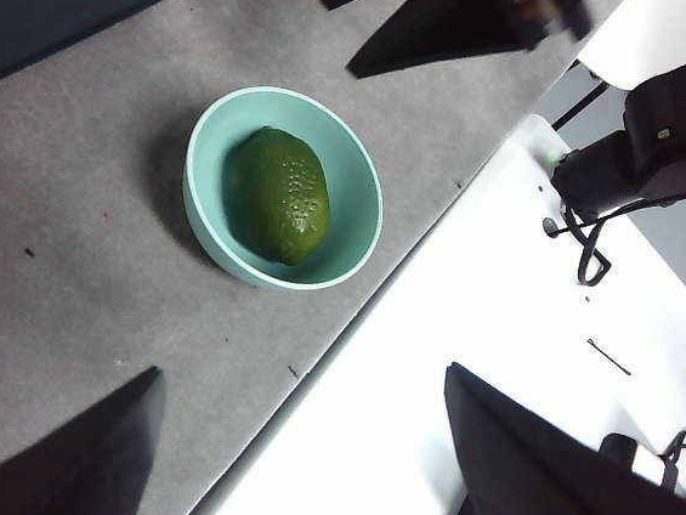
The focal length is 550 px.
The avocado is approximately 5.6 cm in width.
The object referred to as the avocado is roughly 7.9 cm long.
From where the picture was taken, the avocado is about 30.1 cm away.
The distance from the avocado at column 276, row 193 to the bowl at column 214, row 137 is 5.3 cm.
